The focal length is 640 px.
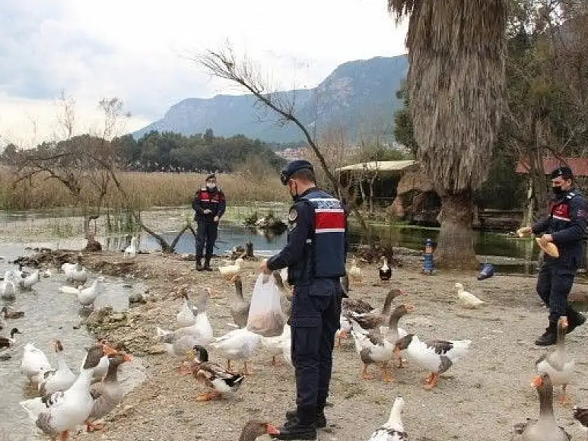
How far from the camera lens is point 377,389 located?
293 inches

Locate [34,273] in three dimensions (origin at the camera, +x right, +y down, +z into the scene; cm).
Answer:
(-624, 128, 1507)

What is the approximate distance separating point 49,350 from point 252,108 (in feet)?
30.7

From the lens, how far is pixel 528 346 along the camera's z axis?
9515mm

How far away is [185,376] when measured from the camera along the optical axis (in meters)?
7.93

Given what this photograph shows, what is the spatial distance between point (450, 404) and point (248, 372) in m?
2.43

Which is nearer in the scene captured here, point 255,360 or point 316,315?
point 316,315

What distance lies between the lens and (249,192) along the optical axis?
45495 millimetres

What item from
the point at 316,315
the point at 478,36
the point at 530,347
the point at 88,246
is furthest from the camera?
the point at 88,246

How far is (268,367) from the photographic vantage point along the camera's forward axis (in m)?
8.29

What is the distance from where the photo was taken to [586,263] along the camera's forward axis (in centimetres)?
1712

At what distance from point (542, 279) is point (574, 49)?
12.9 m

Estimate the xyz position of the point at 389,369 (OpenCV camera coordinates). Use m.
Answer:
(1.20, 1.89, 8.24)

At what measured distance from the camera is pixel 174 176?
4387 centimetres

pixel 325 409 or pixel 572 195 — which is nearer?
pixel 325 409

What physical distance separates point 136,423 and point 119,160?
20387 mm

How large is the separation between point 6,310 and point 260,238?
18.0 meters

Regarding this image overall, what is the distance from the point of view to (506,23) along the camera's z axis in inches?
688

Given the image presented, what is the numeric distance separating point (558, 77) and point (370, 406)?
18411 mm

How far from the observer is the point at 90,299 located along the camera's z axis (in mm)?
13078

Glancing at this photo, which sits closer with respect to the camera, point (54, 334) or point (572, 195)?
point (572, 195)

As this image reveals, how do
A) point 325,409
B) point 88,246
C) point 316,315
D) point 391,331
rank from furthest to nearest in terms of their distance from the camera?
point 88,246
point 391,331
point 325,409
point 316,315

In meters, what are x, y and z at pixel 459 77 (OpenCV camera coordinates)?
(4.30, -3.73, 17.11)
